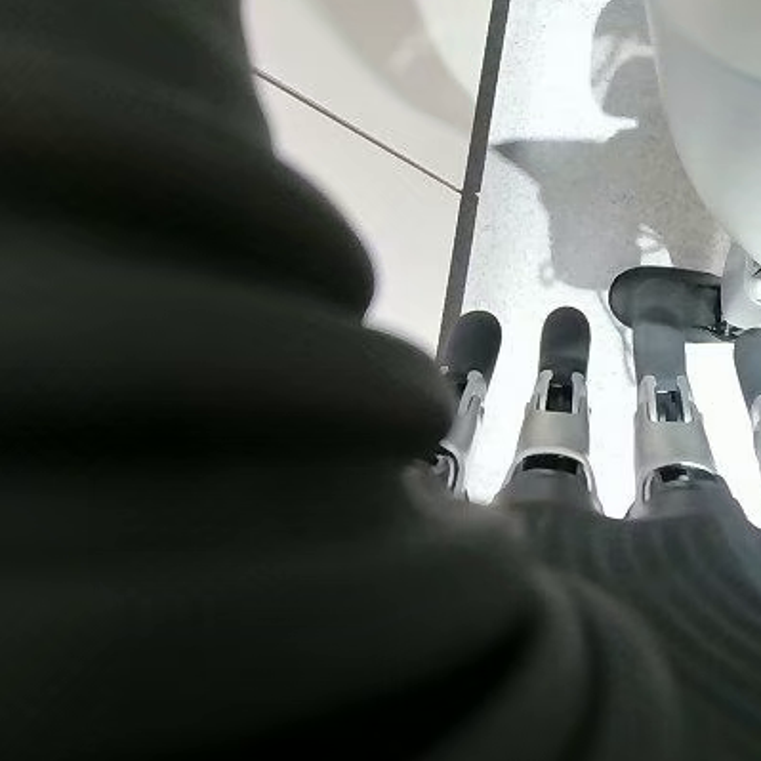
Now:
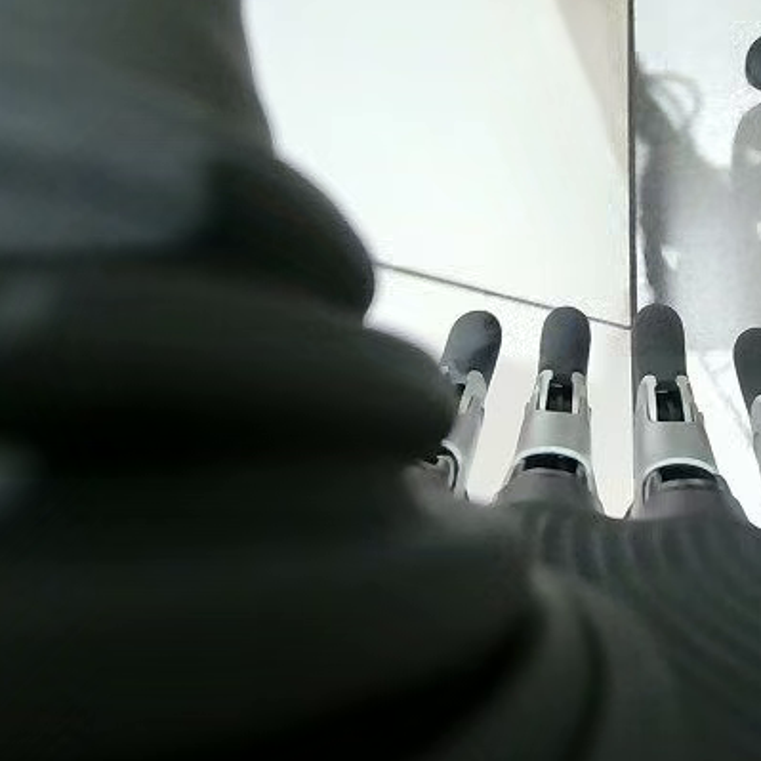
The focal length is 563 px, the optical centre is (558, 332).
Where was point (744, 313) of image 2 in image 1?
[584, 207]
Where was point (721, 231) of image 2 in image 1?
[577, 119]
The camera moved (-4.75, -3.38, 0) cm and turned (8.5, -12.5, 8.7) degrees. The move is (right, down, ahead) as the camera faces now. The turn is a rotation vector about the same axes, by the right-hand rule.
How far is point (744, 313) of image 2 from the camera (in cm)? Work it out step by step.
Match in image 1: (584, 207)
Lens distortion: small
Corrected for the turn = (584, 207) rotated by (-8.5, 12.5, -8.7) degrees = (695, 278)
Shift in x = 695 - 744 = -49 px
Pixels from centre = 695 - 558 = 137 px
Depth = (focal length * move right - pixels from centre * move ahead) / shift = (563 * (-4.75) - 137 * 0) / (-49) = (-2674.25 - 0) / (-49) = -2674.25 / (-49) = 54.6 cm
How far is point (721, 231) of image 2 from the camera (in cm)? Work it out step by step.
Match in image 1: (577, 119)
Lens distortion: small
Corrected for the turn = (577, 119) rotated by (-8.5, 12.5, -8.7) degrees = (673, 196)
Shift in x = 673 - 721 = -48 px
Pixels from centre = 673 - 558 = 115 px
Depth = (focal length * move right - pixels from centre * move ahead) / shift = (563 * (-4.75) - 115 * 0) / (-48) = (-2674.25 - 0) / (-48) = -2674.25 / (-48) = 55.7 cm
